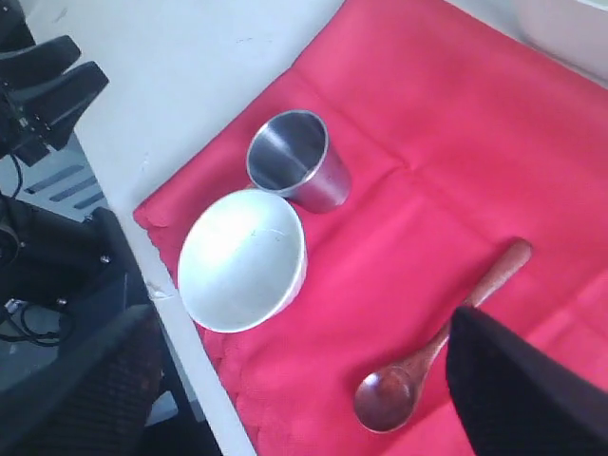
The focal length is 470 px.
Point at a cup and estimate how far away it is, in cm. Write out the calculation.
Position in the image: (294, 163)
Opposite edges: (271, 118), (317, 212)
Size in pixels = sqrt((317 - 271)^2 + (212 - 118)^2) = 105 px
Real size ≈ 9.3 cm
Distance = focal length * real size / size in pixels = 470 * 9.3 / 105 = 41.6 cm
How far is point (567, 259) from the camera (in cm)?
33.4
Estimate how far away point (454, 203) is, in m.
0.39
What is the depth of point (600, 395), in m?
0.08
